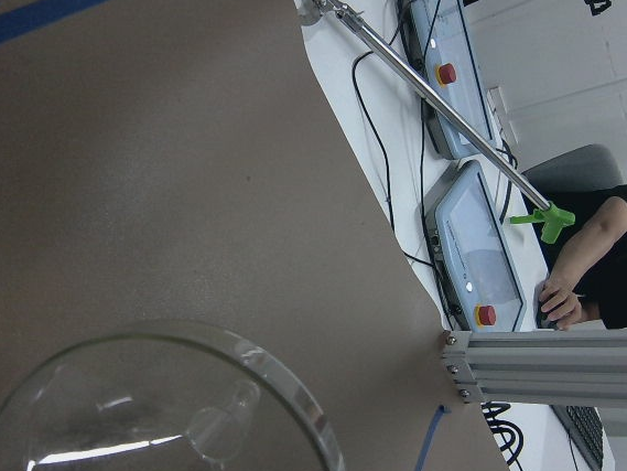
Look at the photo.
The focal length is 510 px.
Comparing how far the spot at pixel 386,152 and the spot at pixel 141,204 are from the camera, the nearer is the spot at pixel 141,204.
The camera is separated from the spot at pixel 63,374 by 21.2 centimeters.
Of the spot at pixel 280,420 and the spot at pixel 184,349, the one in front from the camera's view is the spot at pixel 184,349.
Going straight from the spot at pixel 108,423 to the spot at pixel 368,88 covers 57.5 centimeters.
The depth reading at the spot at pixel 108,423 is 22.4 centimeters.
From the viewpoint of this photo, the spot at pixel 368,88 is 69.7 centimeters away.
